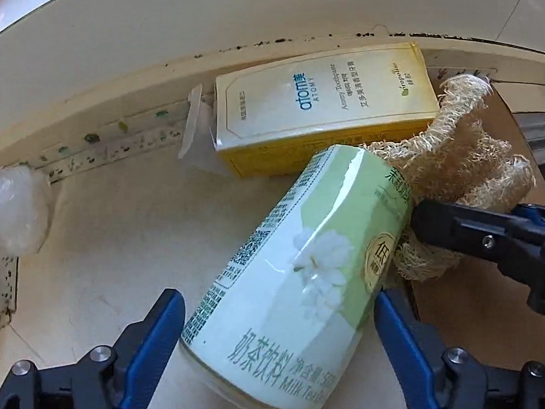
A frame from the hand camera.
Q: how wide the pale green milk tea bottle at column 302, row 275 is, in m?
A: 0.054 m
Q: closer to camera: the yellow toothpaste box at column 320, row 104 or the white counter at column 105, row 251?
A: the yellow toothpaste box
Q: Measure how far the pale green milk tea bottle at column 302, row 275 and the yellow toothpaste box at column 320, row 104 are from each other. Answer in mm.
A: 81 mm
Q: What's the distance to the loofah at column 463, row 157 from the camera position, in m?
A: 0.119 m
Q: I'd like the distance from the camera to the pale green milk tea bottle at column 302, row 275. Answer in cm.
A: 10.0 cm
